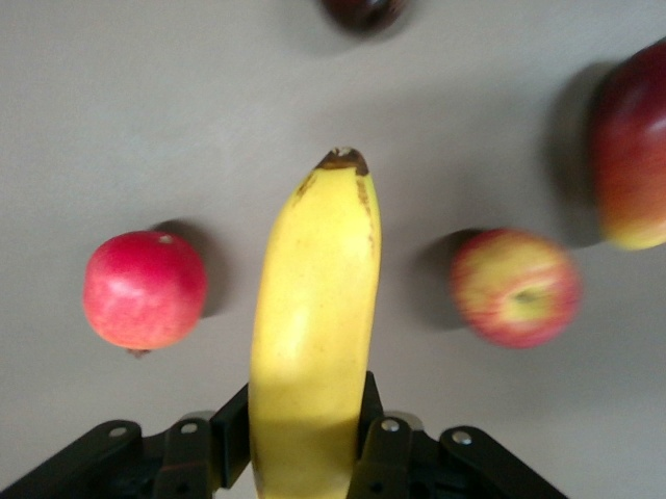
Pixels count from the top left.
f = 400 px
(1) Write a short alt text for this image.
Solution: A black gripper around a yellow fruit, with several reddish fruits spread out on a plain pale surface.
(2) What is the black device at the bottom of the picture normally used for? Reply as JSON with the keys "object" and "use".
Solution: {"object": "gripper", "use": "grasping and holding objects"}
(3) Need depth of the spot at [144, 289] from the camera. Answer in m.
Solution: 0.242 m
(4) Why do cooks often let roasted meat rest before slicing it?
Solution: Resting helps the meat keep more of its juices when it is cut.
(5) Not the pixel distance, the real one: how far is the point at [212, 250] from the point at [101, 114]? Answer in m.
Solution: 0.119 m
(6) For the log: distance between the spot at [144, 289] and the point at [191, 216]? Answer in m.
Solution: 0.073 m
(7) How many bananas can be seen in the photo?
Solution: There is one banana in the photo.
